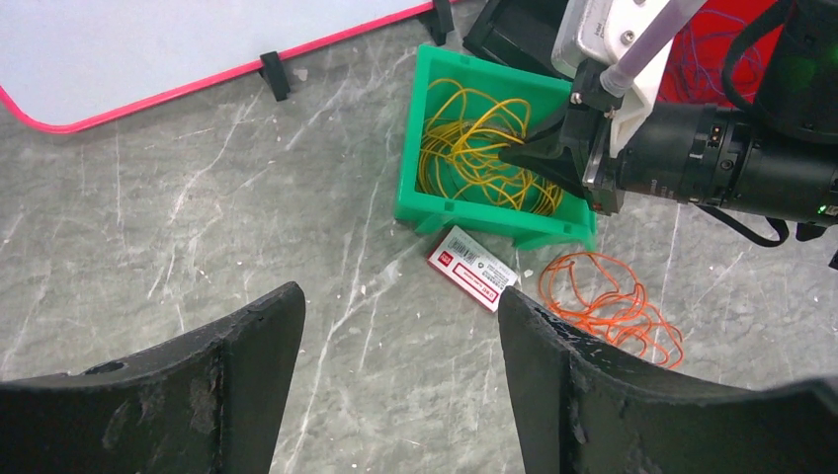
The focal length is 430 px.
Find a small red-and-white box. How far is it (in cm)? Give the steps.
Location: (460, 259)
Edge pixels: (459, 286), (487, 251)
Size in pixels = sqrt((487 - 459)^2 + (286 - 251)^2) = 45 px
Actual size: about 3.7 cm
Distance from the camera = focal length * actual size / size in pixels = 430 * 3.7 / 45 = 35.4 cm
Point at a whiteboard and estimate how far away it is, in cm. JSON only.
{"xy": [103, 56], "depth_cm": 28.8}
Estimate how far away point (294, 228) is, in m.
0.34
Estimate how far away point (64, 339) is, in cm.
28.8
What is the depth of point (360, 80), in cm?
37.3
